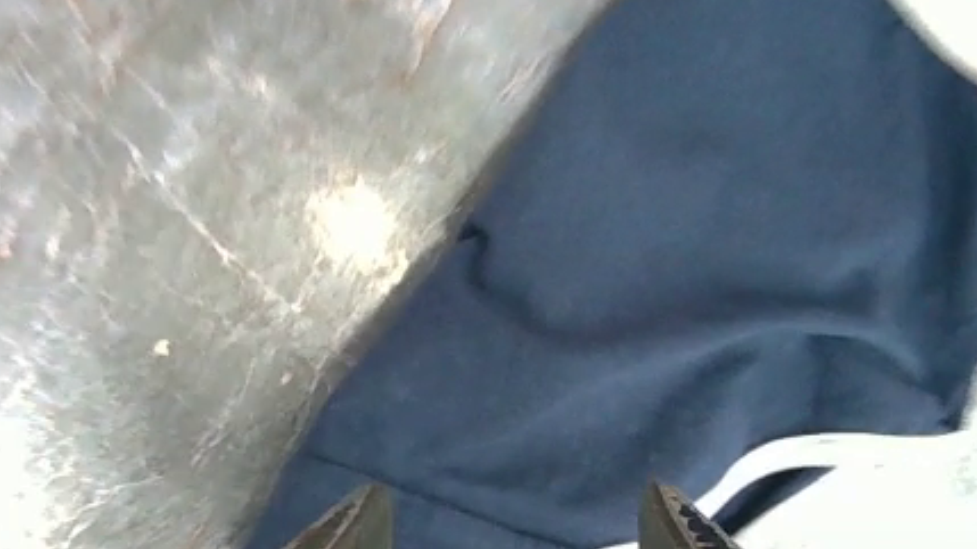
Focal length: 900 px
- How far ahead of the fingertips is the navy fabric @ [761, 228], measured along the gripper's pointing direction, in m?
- Approximately 0.095 meters.
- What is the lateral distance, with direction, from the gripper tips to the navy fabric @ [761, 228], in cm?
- 6.2 centimeters right.
